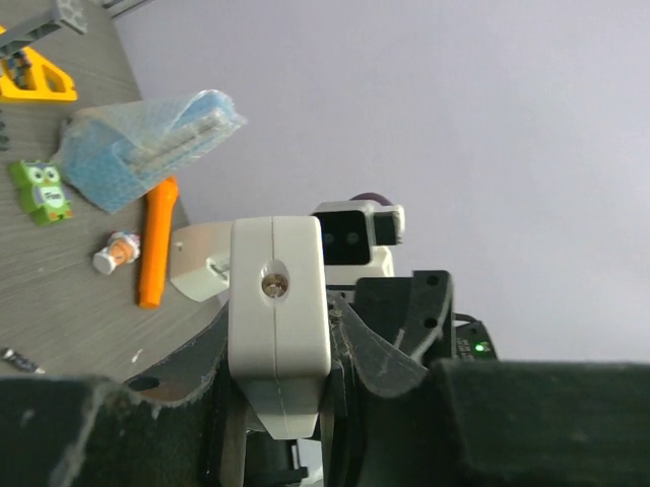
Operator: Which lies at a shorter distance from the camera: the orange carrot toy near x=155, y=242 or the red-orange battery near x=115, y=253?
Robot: The red-orange battery, by the look of it.
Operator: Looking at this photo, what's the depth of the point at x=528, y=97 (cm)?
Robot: It's roughly 75.0 centimetres from the lens.
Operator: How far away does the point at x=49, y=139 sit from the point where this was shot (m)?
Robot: It's 0.516 metres away.
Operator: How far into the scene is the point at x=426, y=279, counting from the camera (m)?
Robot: 0.262 metres, roughly.
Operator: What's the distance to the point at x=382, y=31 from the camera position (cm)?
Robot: Estimated at 75.8 centimetres.
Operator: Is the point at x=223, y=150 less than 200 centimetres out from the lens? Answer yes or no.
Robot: yes
